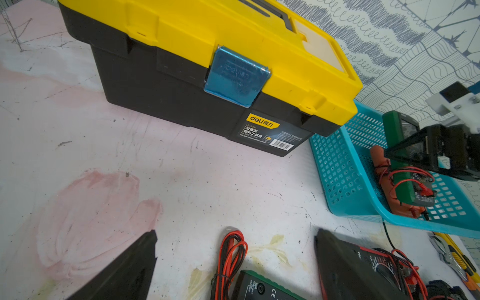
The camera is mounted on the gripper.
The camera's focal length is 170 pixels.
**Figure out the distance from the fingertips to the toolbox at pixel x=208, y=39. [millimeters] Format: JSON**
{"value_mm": 171}

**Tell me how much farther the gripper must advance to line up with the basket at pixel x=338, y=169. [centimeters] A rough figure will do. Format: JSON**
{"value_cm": 20}

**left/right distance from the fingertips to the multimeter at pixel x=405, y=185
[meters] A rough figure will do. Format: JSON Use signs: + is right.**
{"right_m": 0.32}

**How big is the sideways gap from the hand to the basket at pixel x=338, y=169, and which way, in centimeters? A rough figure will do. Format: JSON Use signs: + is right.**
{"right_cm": 19}

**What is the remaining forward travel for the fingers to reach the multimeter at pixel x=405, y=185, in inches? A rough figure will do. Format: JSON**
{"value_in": 8}

